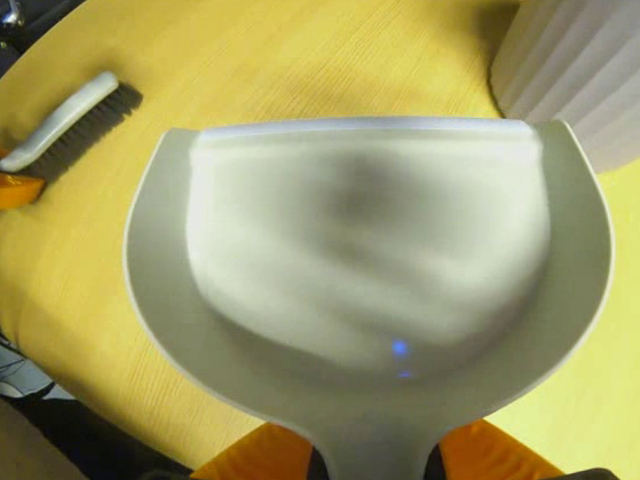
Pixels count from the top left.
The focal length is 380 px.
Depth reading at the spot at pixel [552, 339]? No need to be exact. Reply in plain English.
It's roughly 4 inches from the lens.
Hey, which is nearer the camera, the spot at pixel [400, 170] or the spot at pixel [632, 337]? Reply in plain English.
The spot at pixel [400, 170], by the look of it.
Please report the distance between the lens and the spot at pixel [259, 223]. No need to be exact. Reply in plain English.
I'd say 7 inches.
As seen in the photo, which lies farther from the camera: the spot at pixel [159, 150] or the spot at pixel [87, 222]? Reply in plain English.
The spot at pixel [87, 222], it's more distant.
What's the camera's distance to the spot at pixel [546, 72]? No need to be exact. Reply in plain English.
I'd estimate 9 inches.
